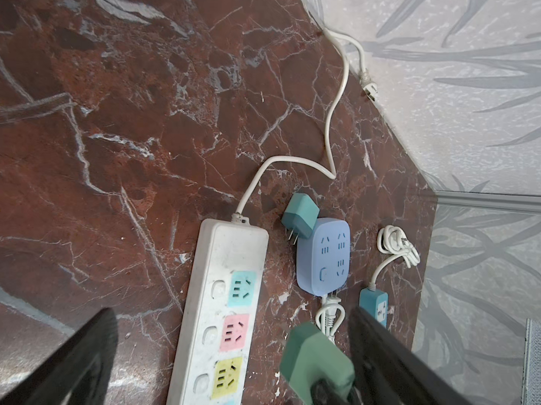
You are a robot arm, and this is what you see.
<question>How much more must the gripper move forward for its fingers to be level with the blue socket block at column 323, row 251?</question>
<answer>216 millimeters from the fingertips.</answer>
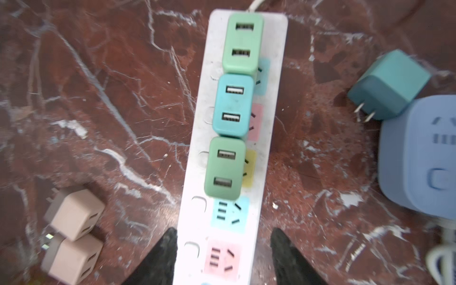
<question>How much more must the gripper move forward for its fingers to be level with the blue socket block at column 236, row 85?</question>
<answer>56 millimeters from the fingertips.</answer>
